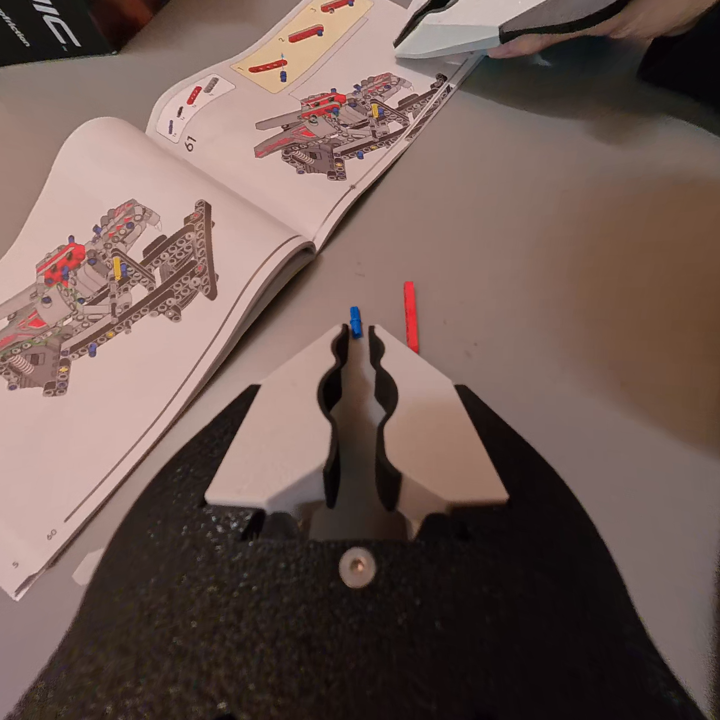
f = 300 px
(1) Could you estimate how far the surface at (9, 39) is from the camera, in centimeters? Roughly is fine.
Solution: 18
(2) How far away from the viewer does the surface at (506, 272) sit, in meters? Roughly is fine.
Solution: 0.17
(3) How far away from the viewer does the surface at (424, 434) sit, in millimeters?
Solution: 80
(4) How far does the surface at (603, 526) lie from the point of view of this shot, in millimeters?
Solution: 136
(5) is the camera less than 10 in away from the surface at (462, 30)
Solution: yes
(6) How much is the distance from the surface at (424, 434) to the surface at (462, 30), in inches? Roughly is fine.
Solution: 9
